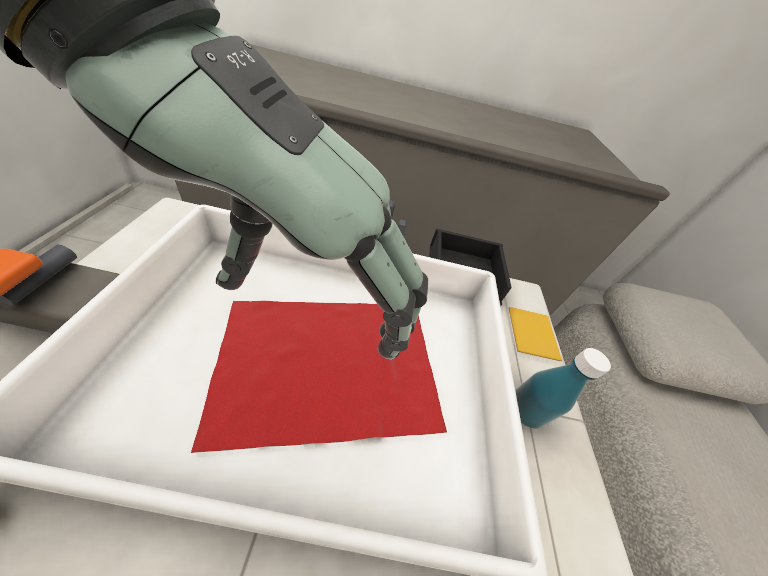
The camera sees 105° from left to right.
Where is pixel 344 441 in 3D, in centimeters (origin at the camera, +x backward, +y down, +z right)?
(-32.6, 17.1, -4.4)

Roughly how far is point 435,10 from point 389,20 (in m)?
0.175

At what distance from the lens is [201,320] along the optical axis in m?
0.396

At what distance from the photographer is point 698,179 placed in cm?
137.8

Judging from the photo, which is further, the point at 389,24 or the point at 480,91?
the point at 480,91

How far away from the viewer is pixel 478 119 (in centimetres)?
107.4

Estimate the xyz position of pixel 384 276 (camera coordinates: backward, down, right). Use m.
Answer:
(-0.131, -0.005, 0.000)

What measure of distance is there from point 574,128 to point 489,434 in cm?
140.6

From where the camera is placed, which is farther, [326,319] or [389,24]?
[389,24]

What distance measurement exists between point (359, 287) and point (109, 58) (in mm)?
415

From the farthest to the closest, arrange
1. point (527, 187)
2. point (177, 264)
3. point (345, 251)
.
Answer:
point (527, 187) > point (177, 264) > point (345, 251)

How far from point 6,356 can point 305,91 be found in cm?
94.4

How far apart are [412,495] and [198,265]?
17.10 inches

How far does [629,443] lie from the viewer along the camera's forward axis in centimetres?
91.4

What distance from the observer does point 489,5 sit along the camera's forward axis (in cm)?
106.8

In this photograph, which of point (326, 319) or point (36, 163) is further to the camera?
point (36, 163)

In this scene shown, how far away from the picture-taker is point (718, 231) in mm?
1359

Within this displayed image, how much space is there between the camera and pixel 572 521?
1.069 feet

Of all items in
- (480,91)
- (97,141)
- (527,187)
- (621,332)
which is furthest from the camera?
(97,141)

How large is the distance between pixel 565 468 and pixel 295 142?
1.497ft

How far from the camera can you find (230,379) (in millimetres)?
350

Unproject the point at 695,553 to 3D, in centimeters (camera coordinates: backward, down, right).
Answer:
(-71.6, 64.8, 76.0)

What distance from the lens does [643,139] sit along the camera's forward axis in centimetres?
129.6
